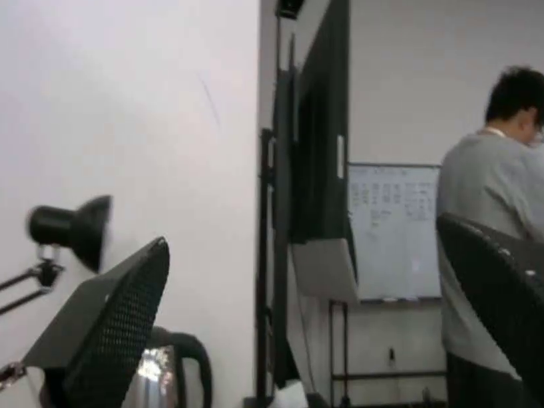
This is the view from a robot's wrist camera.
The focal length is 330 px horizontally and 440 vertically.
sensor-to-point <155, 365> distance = 0.68 m
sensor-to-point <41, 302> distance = 0.76 m
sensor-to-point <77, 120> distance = 0.80 m
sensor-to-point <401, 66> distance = 3.08 m
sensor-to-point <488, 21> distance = 3.17 m
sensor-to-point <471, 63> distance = 3.13 m
